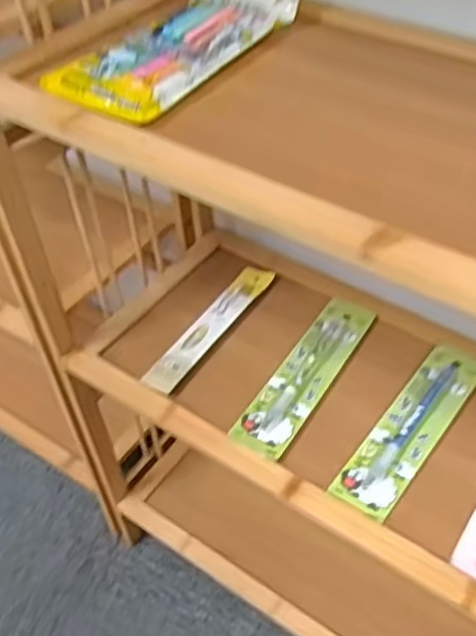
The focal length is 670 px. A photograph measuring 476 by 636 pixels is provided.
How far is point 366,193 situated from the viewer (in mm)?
349

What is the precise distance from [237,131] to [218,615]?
0.65 meters

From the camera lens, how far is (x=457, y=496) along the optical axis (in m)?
0.52

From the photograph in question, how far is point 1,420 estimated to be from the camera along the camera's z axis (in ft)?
3.00

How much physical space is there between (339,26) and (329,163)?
0.530 feet

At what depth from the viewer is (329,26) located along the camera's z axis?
0.47 metres

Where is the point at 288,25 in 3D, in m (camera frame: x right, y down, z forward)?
(0.035, -0.203, 0.464)

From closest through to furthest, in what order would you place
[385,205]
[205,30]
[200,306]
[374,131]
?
[385,205], [374,131], [205,30], [200,306]

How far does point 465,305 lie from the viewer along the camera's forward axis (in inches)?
11.13

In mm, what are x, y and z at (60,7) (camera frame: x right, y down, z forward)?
(-133, -232, 510)

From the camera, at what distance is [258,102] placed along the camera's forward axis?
0.41 meters

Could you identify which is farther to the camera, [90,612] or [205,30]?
[90,612]

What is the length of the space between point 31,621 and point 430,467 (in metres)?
0.57

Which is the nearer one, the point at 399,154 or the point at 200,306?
the point at 399,154

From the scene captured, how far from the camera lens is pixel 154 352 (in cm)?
62.7

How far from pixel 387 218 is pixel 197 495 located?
548mm

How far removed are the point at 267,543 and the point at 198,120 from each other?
51.9cm

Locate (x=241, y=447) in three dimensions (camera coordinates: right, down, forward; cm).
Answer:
(0.3, 10.5, 55.1)

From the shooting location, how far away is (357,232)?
1.023 feet

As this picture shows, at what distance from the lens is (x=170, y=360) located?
608 millimetres

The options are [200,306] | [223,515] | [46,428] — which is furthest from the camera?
[46,428]

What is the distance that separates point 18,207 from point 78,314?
17.7cm
